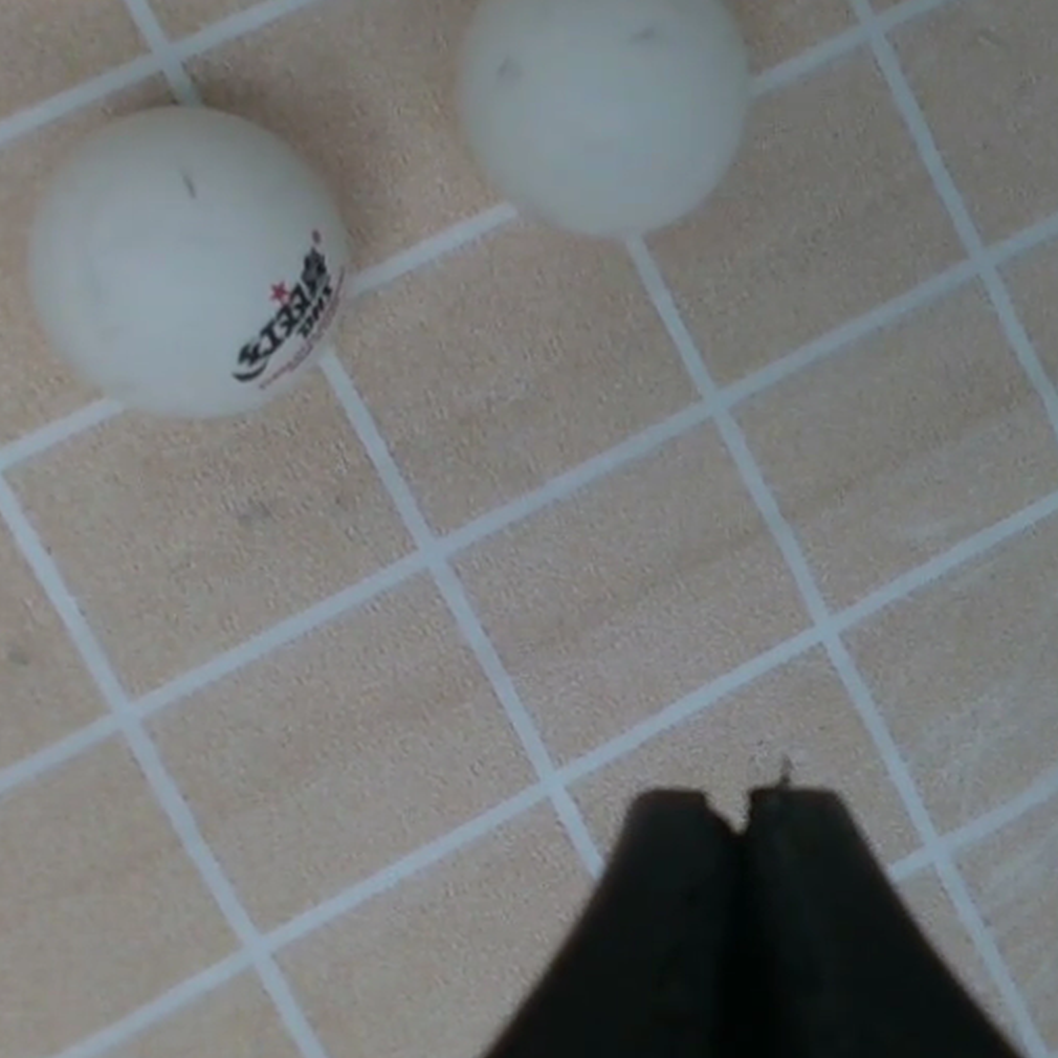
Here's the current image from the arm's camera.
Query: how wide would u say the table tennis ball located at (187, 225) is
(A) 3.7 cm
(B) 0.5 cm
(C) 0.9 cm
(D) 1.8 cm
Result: A
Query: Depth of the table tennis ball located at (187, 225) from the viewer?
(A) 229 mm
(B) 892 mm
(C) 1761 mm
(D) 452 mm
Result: A
